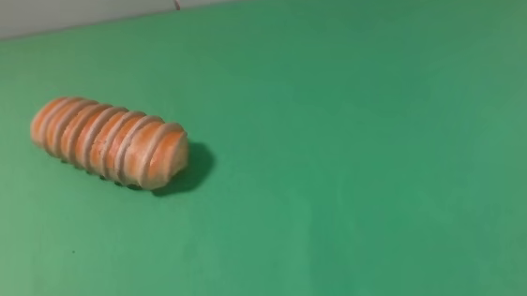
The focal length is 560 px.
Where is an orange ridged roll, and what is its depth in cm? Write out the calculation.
Pixel: (127, 147)
Opposite edges: (34, 119), (187, 164)
Span in the image = sqrt((187 - 34)^2 + (164 - 119)^2) = 159 px
Real span: about 13.7 cm
Depth = focal length * real span / span in the image = 560 * 13.7 / 159 = 48.3 cm
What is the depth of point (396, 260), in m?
0.40
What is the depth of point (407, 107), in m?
0.50
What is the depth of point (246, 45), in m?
0.58
